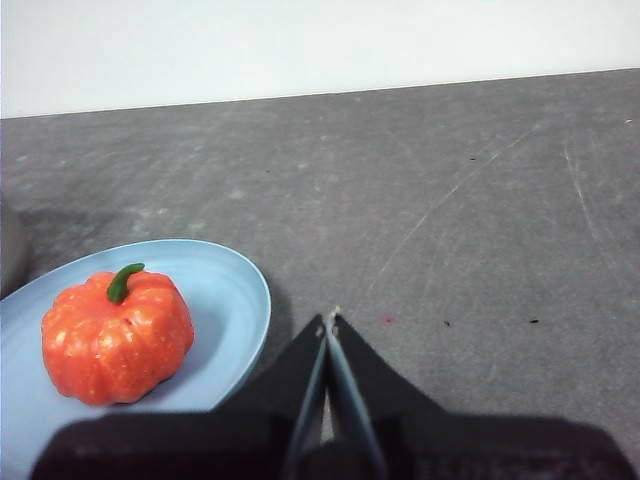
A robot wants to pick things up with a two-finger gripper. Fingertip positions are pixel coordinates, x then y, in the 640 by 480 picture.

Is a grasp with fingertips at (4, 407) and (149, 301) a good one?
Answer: No

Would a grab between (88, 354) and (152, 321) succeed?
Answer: No

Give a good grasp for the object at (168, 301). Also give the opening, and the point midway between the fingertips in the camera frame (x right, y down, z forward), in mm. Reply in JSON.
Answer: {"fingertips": [[34, 375], [192, 297]], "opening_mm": 90, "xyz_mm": [-120, 54, 260]}

